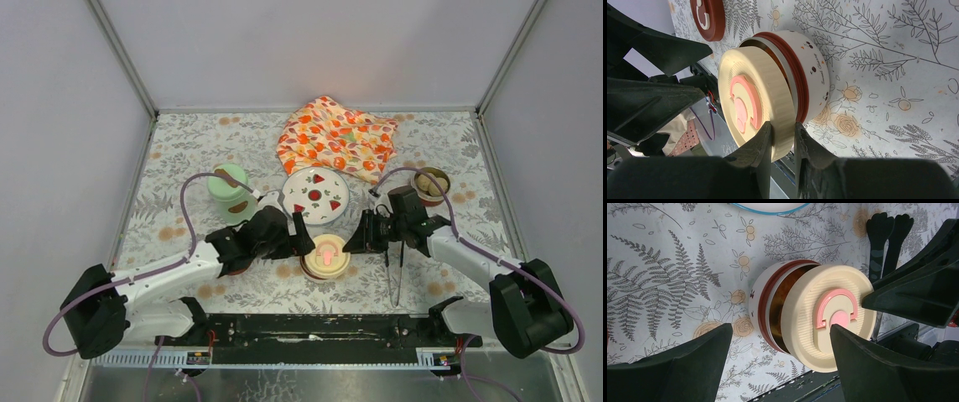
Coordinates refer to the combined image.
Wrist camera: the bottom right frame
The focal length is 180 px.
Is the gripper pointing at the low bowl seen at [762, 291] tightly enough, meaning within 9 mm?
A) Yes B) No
B
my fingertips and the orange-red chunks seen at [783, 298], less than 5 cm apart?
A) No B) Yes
B
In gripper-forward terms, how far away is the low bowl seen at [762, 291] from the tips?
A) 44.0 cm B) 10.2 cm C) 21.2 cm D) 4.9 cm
D
